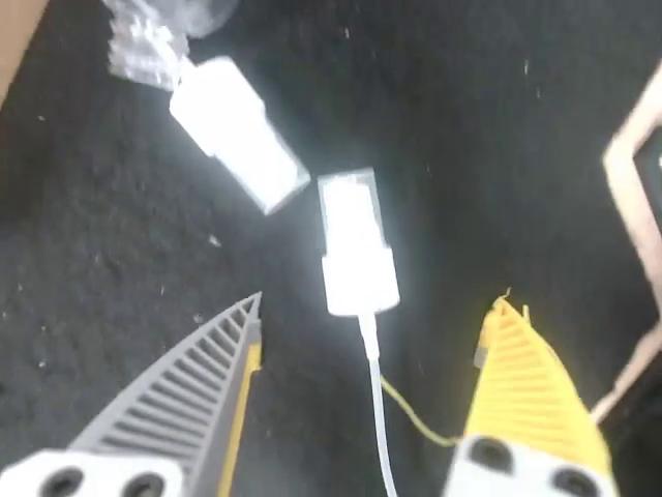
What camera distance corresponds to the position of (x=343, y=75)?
6.12 inches

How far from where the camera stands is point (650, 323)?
163 millimetres

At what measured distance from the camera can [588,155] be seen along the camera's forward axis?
0.155m

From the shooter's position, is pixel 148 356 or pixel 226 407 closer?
pixel 226 407

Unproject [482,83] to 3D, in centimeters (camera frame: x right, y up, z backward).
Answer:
(5.3, 5.2, -15.3)

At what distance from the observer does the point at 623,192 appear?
0.156 meters

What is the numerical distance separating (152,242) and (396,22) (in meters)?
0.112

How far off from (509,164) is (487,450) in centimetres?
10.6

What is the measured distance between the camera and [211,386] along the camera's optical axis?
96mm

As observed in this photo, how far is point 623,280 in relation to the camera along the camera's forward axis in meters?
0.161

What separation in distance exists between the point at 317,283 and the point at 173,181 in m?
0.062

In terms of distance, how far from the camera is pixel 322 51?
0.508 feet

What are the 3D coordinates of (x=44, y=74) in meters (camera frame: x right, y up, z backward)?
(-0.095, 0.058, -0.163)

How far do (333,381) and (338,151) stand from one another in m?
0.083

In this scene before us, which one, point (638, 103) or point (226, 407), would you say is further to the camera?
point (638, 103)

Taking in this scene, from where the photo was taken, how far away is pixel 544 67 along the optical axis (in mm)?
151

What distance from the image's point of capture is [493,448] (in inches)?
3.03

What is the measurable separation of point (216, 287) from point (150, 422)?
87 millimetres

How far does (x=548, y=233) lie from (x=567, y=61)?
5.5 cm

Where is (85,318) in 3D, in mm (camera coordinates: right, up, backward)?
(-87, -28, -176)
